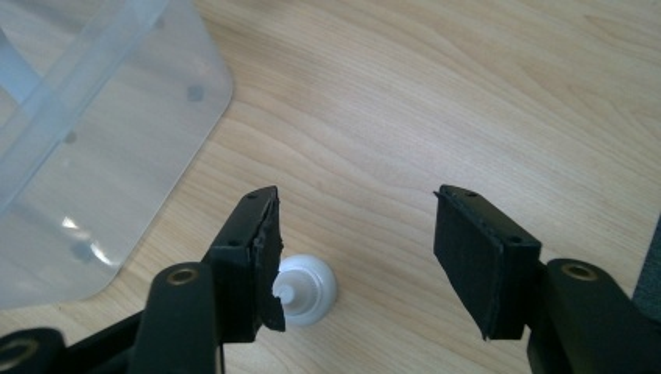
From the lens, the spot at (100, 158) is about 6 inches away.
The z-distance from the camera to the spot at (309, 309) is 5 inches.
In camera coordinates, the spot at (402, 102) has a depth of 9 inches.
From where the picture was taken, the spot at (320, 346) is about 7 inches away.
